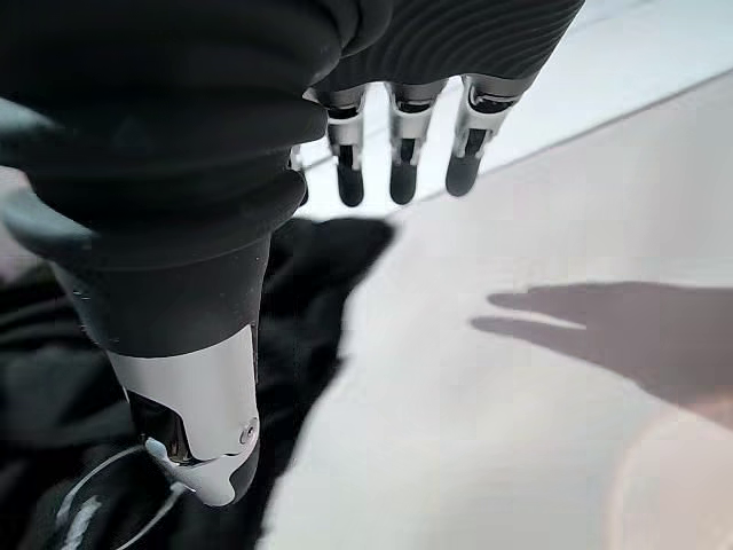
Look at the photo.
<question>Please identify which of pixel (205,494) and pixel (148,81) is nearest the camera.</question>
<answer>pixel (148,81)</answer>
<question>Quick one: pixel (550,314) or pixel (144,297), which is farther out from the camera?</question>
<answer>pixel (550,314)</answer>
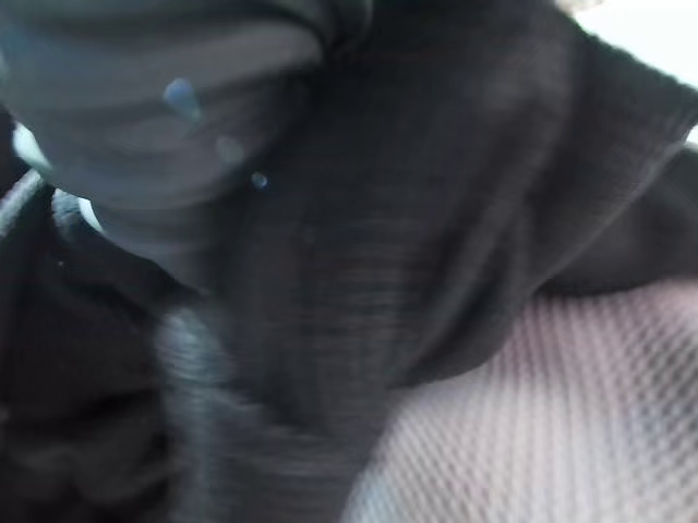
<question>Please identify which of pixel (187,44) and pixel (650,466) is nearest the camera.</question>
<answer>pixel (187,44)</answer>
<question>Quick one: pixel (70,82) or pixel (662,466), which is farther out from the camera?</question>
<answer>pixel (662,466)</answer>
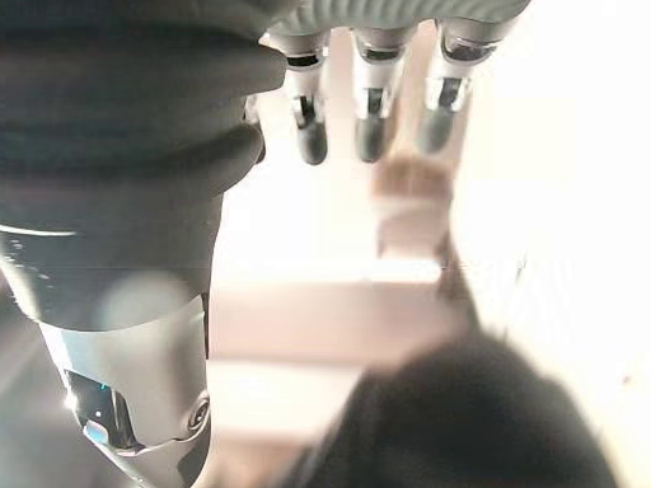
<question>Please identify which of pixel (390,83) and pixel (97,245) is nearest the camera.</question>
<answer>pixel (97,245)</answer>
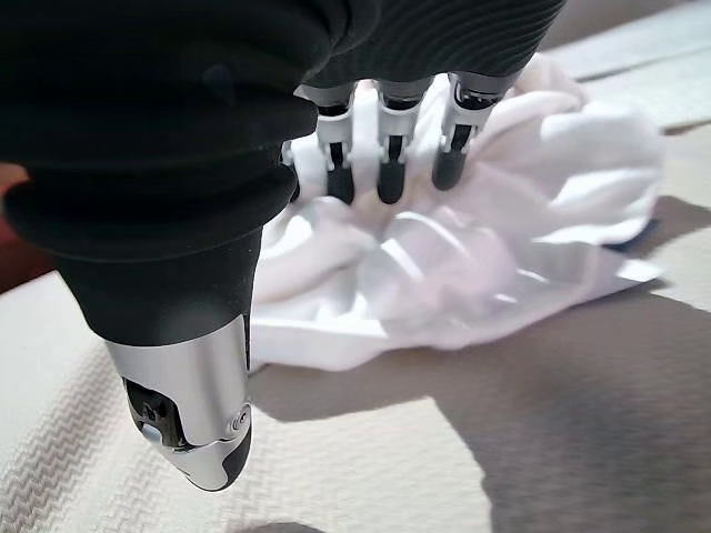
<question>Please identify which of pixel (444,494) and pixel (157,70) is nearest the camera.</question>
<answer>pixel (157,70)</answer>
